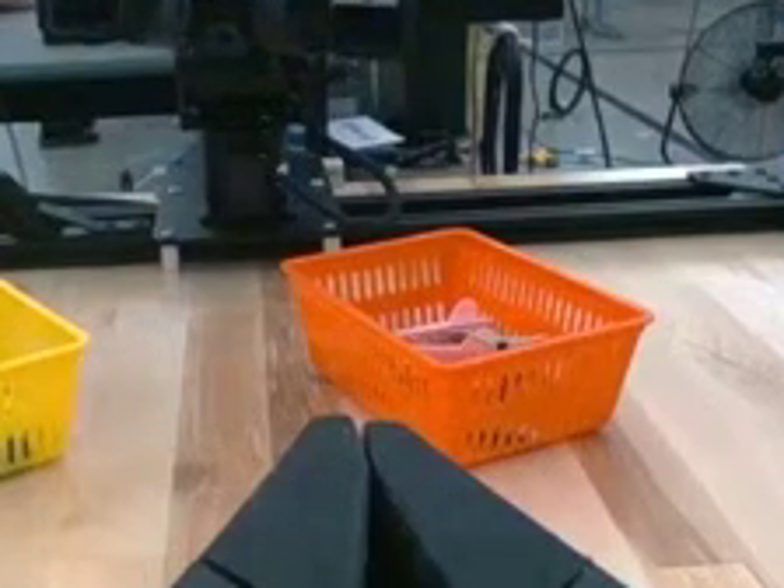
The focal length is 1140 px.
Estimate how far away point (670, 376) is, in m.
0.564
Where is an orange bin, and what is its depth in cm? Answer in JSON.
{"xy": [505, 404], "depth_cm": 48.0}
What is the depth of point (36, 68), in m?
1.180
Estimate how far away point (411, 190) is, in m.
0.846
